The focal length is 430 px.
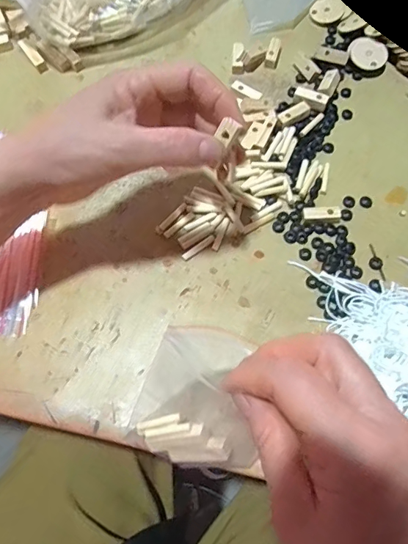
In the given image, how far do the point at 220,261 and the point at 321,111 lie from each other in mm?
172

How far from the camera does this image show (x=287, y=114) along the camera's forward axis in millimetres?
378

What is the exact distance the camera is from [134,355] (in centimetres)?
31.5

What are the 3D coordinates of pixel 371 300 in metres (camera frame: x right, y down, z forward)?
(0.124, 0.021, 0.316)

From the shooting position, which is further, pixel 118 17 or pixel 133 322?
pixel 118 17

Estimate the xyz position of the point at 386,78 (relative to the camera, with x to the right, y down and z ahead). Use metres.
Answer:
(0.176, -0.187, 0.411)

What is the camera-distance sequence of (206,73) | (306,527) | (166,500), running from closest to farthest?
(306,527)
(206,73)
(166,500)

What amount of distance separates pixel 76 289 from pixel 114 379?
7.9 cm

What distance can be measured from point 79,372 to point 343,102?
33.4 cm

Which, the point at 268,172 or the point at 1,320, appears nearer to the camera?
the point at 1,320

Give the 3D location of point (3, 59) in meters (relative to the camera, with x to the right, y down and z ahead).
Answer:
(-0.206, -0.218, 0.437)

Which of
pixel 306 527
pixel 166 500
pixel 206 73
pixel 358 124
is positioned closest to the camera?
pixel 306 527

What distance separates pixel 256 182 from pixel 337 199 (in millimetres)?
70

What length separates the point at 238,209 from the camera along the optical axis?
35.6 cm

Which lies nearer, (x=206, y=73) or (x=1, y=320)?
(x=206, y=73)

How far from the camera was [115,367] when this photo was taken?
0.313m

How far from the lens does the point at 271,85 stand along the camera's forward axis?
411 mm

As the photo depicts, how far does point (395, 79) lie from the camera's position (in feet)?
1.344

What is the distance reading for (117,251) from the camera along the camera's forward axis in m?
0.351

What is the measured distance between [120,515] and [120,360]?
195mm

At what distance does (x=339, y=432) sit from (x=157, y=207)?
9.80 inches

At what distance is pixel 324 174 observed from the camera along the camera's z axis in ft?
1.209

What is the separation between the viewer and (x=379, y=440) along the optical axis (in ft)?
0.520
